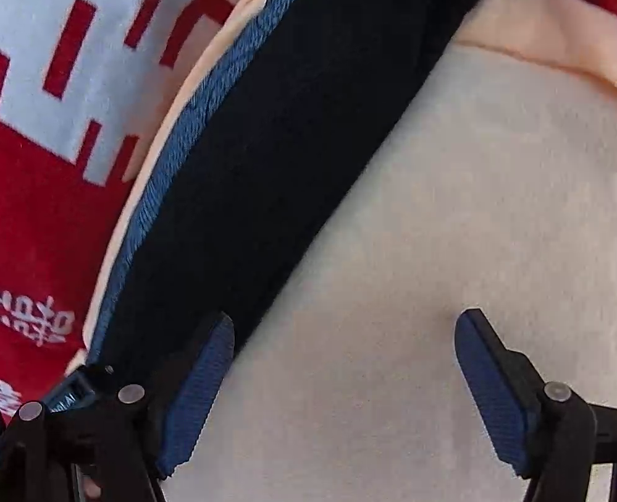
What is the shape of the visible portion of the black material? A long, slightly curved strip
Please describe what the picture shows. The picture shows an open two-fingered gripper above a pale surface, with a black material bordered by a blue edge lying beside a red fabric with pale patterns.
The point at (521,207) closer than the spot at pixel (303,123)? Yes.
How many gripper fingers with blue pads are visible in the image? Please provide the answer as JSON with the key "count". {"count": 2}
Guess how far the point at (246,335) is from the lens. Approximately 21.0cm.
